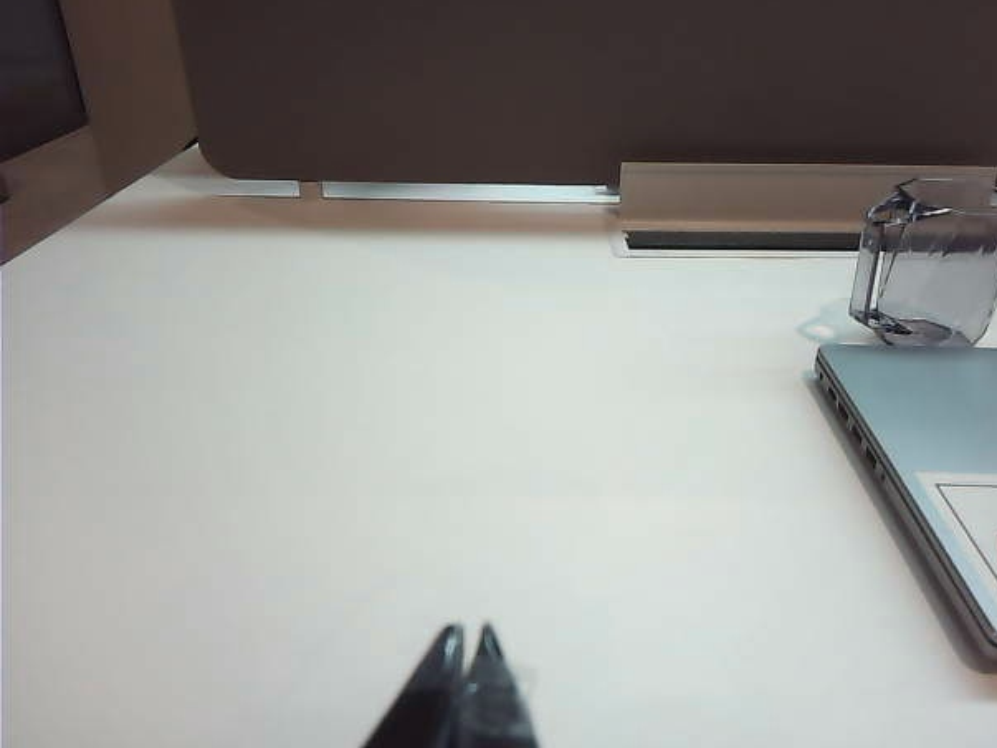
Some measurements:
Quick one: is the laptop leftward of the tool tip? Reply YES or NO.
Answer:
NO.
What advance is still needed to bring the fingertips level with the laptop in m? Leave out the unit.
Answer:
0.265
